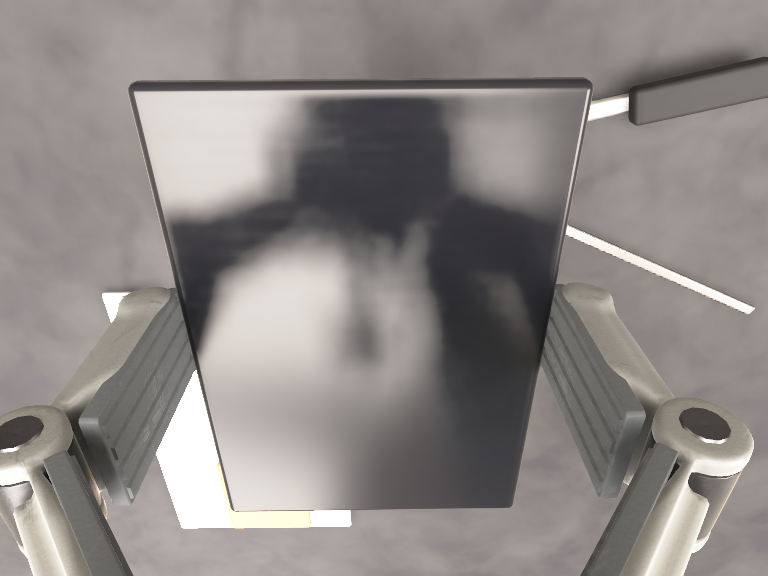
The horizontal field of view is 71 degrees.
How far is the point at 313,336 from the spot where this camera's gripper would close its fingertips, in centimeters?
1.4

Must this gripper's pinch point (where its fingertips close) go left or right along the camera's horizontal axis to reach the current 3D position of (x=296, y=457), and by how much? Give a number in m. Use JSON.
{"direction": "left", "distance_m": 0.021}

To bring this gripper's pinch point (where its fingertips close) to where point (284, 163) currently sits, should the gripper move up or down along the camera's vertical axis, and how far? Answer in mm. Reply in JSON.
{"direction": "up", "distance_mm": 36}

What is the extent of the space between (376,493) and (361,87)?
0.120 m

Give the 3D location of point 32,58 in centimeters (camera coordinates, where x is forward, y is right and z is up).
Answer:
(20.3, -13.2, 8.6)

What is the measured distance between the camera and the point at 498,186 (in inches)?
4.47

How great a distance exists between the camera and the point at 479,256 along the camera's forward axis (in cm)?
12.2

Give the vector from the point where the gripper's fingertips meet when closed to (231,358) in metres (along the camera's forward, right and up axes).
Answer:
(0.001, -0.035, -0.007)

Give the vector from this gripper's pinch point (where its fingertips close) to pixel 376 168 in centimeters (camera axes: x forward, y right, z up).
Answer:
(-2.5, 0.3, 3.5)

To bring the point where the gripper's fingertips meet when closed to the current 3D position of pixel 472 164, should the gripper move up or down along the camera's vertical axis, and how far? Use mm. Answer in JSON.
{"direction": "up", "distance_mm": 36}

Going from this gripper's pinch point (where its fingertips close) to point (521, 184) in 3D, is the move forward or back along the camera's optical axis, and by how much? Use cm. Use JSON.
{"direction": "back", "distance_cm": 2.3}

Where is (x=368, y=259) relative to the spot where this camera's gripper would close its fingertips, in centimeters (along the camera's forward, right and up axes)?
(-1.3, 0.1, 1.7)

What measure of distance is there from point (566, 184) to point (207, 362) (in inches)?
3.77

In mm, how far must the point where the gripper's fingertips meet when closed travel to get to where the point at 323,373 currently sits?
17

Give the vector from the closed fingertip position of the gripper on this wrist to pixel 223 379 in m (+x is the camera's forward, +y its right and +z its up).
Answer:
(0.005, -0.038, -0.013)

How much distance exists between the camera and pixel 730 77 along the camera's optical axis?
196mm

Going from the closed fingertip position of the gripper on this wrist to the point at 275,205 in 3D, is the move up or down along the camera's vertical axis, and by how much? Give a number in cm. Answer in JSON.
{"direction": "up", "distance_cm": 2.8}

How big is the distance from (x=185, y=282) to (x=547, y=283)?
0.276ft

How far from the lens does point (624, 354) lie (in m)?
0.108

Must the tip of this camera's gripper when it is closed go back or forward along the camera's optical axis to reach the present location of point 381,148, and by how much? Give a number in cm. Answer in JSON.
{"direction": "back", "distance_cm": 2.7}
